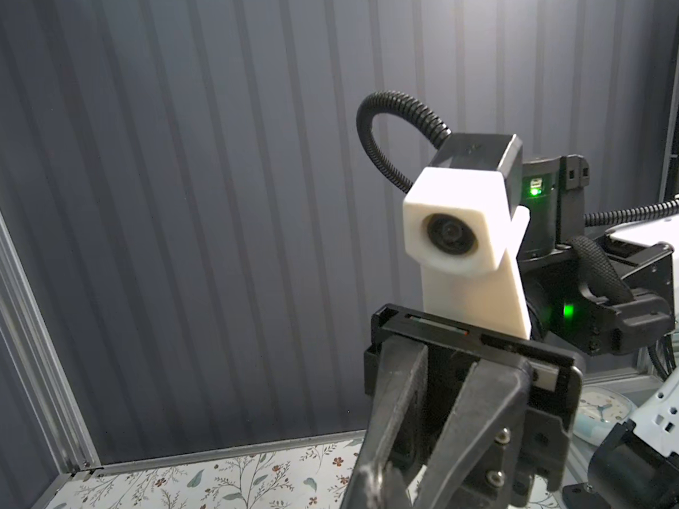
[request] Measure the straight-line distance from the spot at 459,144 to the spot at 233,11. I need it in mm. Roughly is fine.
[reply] 484
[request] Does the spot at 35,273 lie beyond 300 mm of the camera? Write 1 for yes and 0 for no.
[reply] 1
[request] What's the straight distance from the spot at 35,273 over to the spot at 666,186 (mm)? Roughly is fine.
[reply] 964
